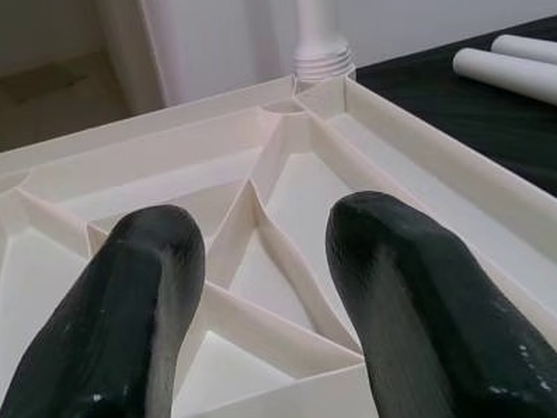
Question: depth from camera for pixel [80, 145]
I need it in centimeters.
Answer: 41.9 cm

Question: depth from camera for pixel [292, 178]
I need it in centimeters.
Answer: 38.1 cm

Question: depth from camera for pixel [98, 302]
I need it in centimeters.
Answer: 6.5 cm

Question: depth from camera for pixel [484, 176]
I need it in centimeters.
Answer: 30.6 cm

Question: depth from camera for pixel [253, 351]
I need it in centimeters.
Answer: 24.5 cm

